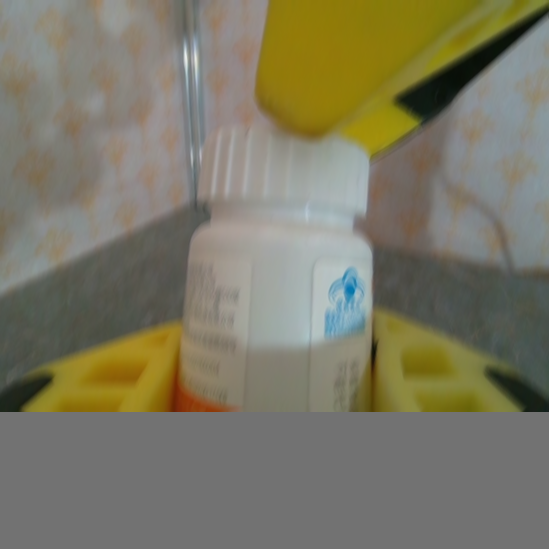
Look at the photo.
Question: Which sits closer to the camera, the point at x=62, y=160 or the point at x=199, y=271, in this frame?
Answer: Should be the point at x=199, y=271.

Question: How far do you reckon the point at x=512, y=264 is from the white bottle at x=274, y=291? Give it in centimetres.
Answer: Looks like 68.3 cm.

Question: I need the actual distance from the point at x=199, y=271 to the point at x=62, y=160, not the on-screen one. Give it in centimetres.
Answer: Approximately 54.8 cm.

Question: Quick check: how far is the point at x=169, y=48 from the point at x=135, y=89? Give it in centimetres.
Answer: Just about 12.5 cm.

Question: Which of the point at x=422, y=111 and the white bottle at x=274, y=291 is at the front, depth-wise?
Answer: Looks like the white bottle at x=274, y=291.

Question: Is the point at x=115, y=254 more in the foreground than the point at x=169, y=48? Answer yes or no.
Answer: yes

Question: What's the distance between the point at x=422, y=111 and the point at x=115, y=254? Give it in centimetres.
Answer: That's roughly 56.2 cm.

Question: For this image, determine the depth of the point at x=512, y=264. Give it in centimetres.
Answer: Maybe 59.1 cm.

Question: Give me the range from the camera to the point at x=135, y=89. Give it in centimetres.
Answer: Looks like 62.3 cm.

